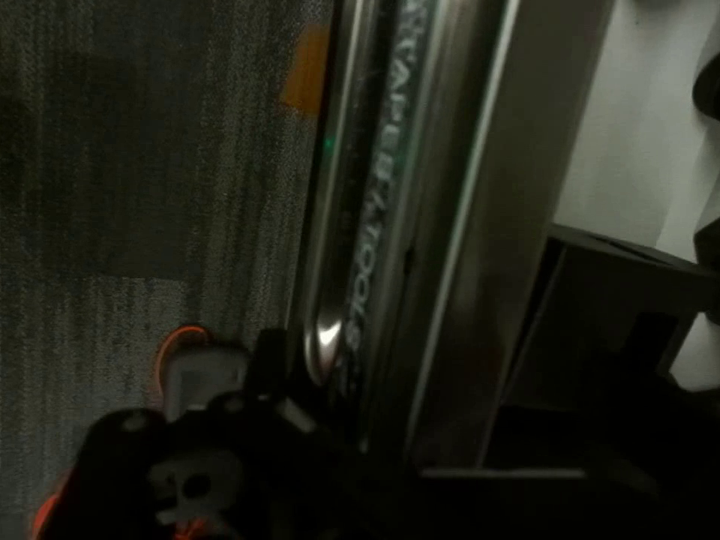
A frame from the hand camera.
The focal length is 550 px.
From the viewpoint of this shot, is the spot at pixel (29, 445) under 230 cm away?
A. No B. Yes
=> B
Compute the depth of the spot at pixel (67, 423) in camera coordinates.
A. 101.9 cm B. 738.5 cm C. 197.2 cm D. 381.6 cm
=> A
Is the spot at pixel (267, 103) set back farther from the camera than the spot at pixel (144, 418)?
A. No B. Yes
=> B
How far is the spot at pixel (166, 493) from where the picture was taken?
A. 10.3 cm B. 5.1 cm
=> A
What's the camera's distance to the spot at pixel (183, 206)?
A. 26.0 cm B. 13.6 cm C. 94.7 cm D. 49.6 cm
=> C
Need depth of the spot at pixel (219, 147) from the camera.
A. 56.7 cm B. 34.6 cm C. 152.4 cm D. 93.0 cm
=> D
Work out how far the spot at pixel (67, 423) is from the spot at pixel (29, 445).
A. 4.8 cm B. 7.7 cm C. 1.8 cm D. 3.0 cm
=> B
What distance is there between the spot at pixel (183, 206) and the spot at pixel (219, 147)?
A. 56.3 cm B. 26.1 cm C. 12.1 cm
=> C
